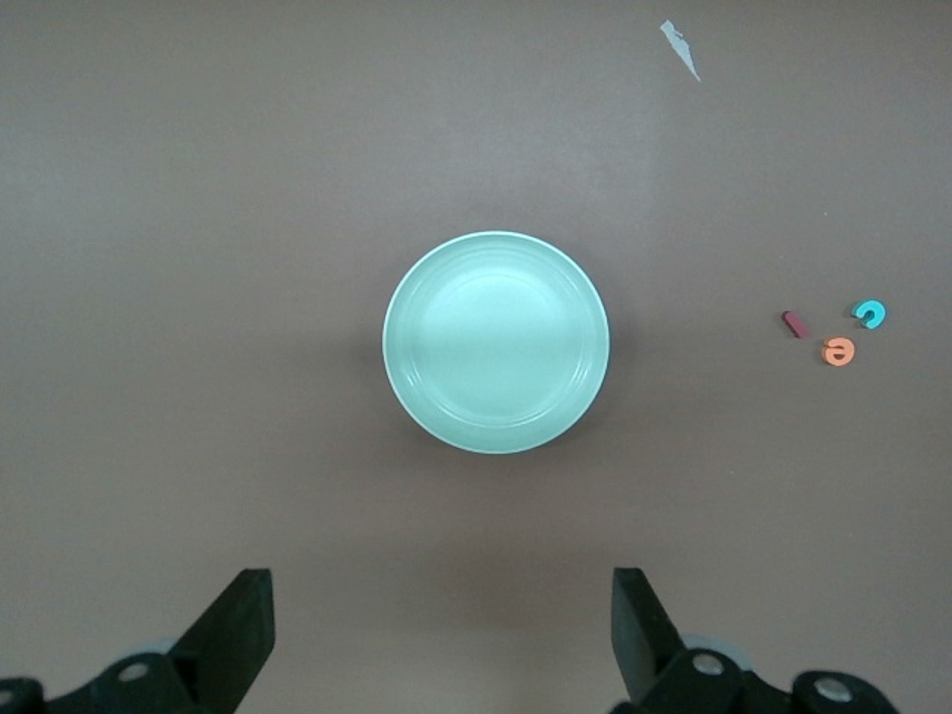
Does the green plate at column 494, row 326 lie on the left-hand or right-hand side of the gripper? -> Right
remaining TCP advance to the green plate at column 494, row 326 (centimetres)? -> 36.1 cm
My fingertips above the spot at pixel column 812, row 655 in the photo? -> Yes
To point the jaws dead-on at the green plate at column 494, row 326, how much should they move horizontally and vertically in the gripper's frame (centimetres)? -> Right 2.2 cm; up 6.4 cm
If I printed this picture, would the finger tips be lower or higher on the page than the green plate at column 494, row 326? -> Lower
